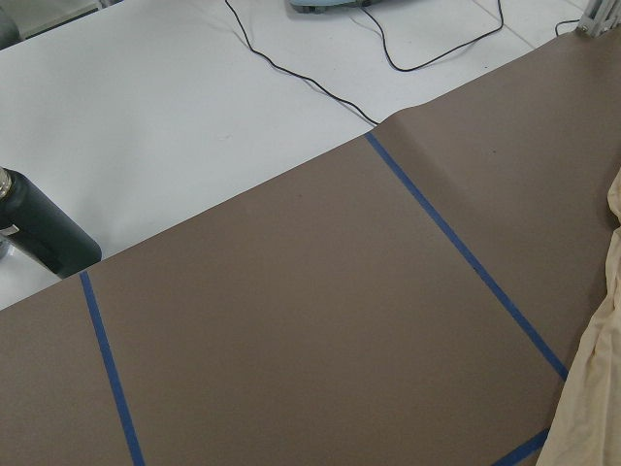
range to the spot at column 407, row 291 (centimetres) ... 49.5
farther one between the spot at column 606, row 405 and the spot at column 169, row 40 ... spot at column 169, row 40
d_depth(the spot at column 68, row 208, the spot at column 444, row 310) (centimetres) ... 23.9
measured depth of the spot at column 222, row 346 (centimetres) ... 48.5
